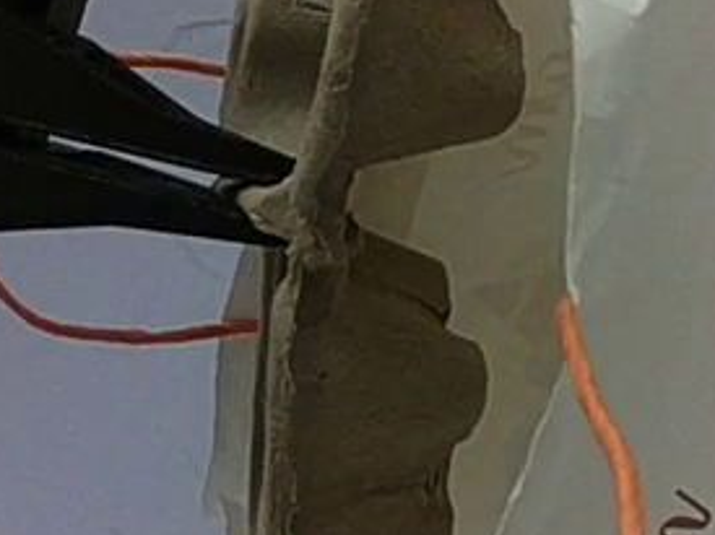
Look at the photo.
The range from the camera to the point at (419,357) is 164 millimeters.
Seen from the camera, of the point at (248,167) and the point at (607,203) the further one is the point at (248,167).
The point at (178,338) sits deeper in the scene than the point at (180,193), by 456 millimeters.
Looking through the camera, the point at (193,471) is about 697 millimeters away.
